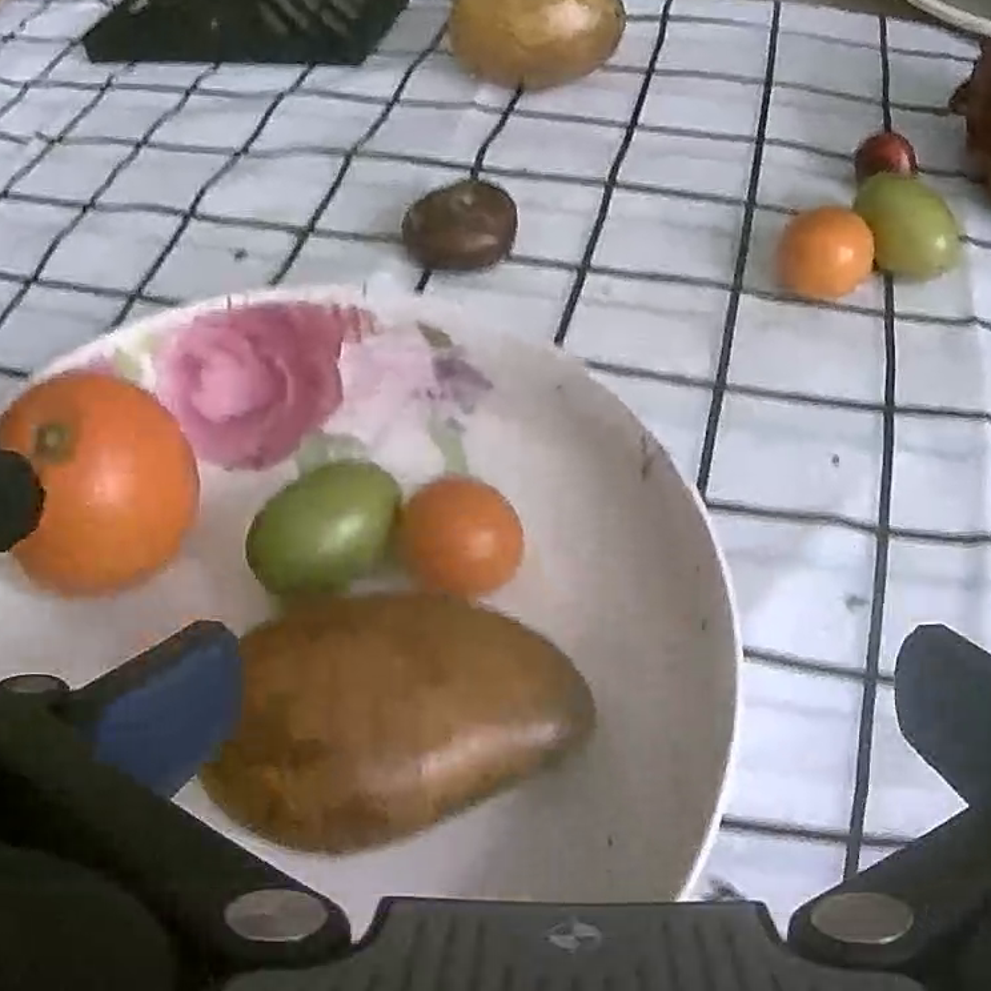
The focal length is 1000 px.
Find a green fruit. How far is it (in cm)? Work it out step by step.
Pixel: (323, 525)
Edges: (257, 580), (396, 481)
Apparent span = sqrt((396 - 257)**2 + (580 - 481)**2) = 171 px
Physical span ~ 3.9 cm
Distance from the camera = focal length * physical span / apparent span = 1000 * 3.9 / 171 = 22.8 cm
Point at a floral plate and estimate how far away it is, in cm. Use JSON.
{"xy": [666, 529], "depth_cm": 20.8}
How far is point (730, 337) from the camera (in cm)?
28.3
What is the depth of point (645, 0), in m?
0.412
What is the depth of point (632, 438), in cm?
22.0
